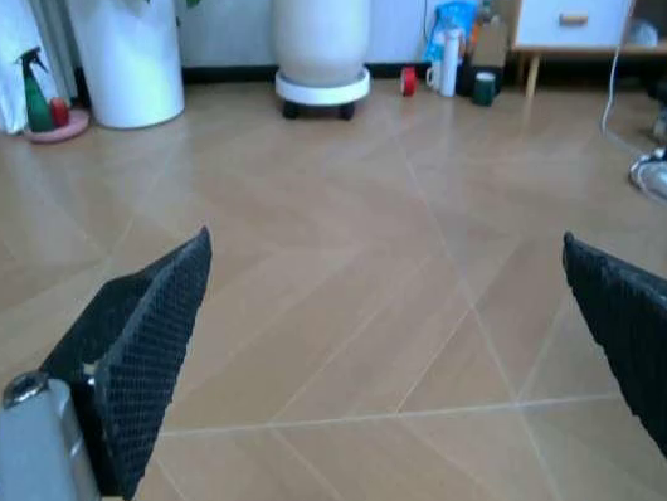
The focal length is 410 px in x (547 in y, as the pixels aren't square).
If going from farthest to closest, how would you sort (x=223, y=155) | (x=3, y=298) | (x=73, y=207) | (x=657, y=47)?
(x=657, y=47) > (x=223, y=155) > (x=73, y=207) > (x=3, y=298)

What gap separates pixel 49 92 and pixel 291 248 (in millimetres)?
1210

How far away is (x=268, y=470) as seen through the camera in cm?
60.5

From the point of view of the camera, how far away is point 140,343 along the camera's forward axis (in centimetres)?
8.3

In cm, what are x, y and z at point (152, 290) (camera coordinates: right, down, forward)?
(-4.0, 0.7, 9.1)

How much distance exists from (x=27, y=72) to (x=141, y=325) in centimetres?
178.3

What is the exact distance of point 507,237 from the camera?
1.040 metres

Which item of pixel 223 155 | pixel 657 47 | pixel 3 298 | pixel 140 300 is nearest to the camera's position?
pixel 140 300

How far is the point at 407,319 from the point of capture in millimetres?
829

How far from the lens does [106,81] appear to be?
150.7 cm

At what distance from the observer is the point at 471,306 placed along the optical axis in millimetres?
853

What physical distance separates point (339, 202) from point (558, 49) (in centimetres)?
128.7

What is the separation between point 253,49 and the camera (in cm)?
200.0

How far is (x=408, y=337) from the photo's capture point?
791 millimetres

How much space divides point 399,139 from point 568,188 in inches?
22.86

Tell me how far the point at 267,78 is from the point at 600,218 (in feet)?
5.104

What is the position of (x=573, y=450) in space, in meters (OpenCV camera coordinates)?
(0.377, 0.235, 0.625)

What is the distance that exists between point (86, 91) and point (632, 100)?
2.509m

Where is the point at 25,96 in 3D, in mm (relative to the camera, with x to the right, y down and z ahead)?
(-1105, -416, 1464)

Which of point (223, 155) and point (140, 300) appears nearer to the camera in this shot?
point (140, 300)

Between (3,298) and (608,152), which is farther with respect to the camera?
(608,152)

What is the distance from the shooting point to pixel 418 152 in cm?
141.1

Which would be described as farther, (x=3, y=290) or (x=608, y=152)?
(x=608, y=152)
